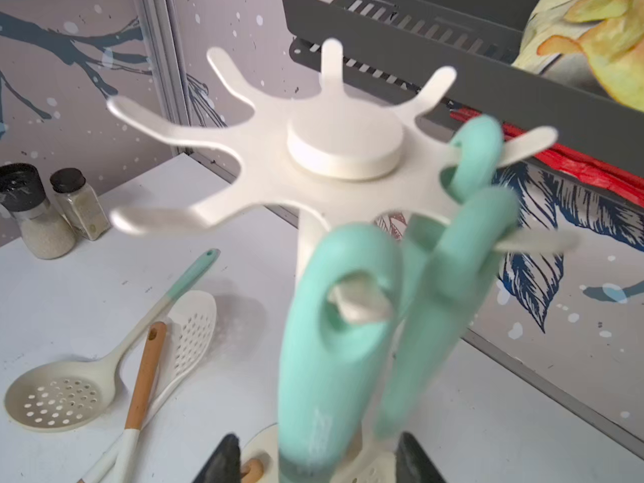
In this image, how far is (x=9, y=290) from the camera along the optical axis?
0.487 m

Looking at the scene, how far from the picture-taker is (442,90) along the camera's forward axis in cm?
10.7

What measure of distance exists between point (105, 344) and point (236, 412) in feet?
0.673

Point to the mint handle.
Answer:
(331, 351)

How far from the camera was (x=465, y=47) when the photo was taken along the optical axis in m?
0.306

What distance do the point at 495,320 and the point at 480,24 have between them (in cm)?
38.7

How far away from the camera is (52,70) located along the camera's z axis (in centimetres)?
54.1

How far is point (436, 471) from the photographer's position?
79 millimetres

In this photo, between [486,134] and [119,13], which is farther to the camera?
[119,13]

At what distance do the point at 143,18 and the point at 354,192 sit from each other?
0.721 metres

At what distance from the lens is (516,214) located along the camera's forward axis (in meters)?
0.063

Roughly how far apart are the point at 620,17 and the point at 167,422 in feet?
1.682

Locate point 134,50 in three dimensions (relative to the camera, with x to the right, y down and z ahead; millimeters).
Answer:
(-342, -323, 625)

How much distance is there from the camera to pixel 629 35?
191 mm

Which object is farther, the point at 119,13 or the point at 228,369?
the point at 119,13

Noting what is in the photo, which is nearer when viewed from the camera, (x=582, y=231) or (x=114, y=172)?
(x=582, y=231)

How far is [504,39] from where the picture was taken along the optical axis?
30.4cm

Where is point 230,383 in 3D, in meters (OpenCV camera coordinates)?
(-0.119, 0.173, 0.432)
